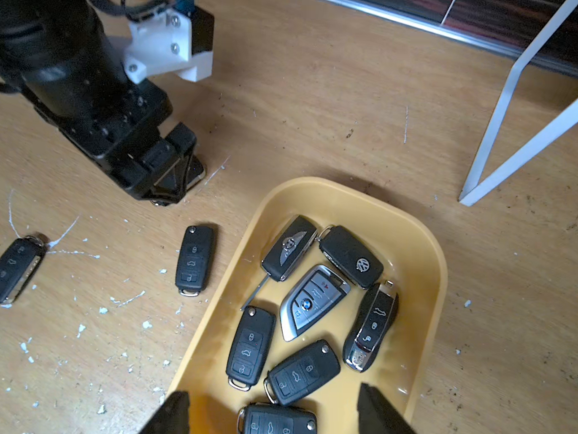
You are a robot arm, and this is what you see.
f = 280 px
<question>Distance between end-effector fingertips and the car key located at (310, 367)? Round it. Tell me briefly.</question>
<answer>Roughly 17 cm.</answer>
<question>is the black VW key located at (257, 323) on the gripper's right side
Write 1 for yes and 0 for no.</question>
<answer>0</answer>
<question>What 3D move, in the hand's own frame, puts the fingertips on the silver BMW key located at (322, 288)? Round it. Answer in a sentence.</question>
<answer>The TCP reaches the silver BMW key located at (322, 288) after a tool-frame translation of 5 cm right, 7 cm down and 17 cm forward.</answer>
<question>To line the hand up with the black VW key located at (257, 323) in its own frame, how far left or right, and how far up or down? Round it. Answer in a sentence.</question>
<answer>To center the black VW key located at (257, 323) on the tool axis, the gripper moves 1 cm left and 10 cm down.</answer>
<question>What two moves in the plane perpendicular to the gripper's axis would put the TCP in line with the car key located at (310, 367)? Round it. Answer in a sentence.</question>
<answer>In the end effector's frame, pointing the fingers straight at the car key located at (310, 367) calls for a shift of 4 cm right and 12 cm down.</answer>
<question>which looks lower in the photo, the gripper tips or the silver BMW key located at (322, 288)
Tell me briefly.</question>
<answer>In the photo, the gripper tips appear lower than the silver BMW key located at (322, 288).</answer>
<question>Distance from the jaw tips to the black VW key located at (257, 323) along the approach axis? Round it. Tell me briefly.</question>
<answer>15 cm from the fingertips.</answer>
